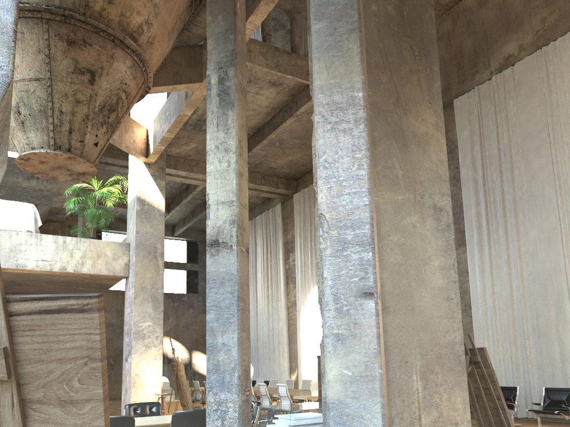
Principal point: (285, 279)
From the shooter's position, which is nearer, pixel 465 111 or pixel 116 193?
pixel 116 193

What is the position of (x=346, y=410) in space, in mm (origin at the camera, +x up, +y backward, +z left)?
(-733, -2744, -345)

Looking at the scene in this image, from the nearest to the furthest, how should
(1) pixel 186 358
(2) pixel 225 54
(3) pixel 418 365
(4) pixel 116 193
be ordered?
(3) pixel 418 365 → (2) pixel 225 54 → (4) pixel 116 193 → (1) pixel 186 358

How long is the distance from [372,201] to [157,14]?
160 inches

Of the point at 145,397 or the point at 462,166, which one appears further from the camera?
the point at 462,166

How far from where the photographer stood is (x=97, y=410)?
734 millimetres

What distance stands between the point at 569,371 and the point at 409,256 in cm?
852

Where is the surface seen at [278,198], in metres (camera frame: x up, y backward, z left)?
(3.63, -21.95, 0.31)

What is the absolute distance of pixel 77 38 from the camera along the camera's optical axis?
194 inches

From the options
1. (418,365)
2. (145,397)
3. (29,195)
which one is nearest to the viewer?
(418,365)

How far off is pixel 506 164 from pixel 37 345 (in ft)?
43.3

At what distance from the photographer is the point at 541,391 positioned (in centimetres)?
1107

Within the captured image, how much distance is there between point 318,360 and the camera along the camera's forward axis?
6173 millimetres

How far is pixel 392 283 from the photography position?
3929mm

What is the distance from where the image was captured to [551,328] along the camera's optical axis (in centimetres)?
1094

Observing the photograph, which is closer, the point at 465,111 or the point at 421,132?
the point at 421,132

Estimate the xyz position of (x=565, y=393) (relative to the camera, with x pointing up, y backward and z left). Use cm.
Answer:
(-230, -984, -565)

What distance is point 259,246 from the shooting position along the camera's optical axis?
23.6 metres

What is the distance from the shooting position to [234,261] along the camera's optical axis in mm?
4477

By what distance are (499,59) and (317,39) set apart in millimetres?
11802

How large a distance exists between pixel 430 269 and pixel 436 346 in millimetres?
646

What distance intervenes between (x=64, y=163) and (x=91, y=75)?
3.20ft

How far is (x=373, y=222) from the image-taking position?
2899 mm
